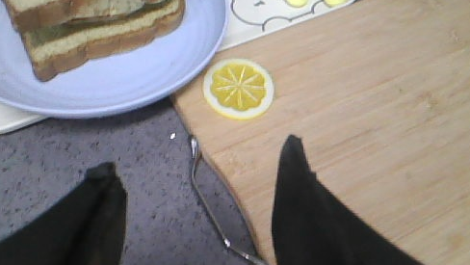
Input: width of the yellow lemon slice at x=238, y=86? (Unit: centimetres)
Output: 5.6cm, roughly.
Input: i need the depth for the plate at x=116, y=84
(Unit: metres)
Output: Somewhere near 0.368m.
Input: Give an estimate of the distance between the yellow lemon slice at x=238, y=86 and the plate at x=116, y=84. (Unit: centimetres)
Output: About 9.6cm.
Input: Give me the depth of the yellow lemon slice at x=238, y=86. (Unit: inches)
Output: The camera is 14.8in from the yellow lemon slice at x=238, y=86.
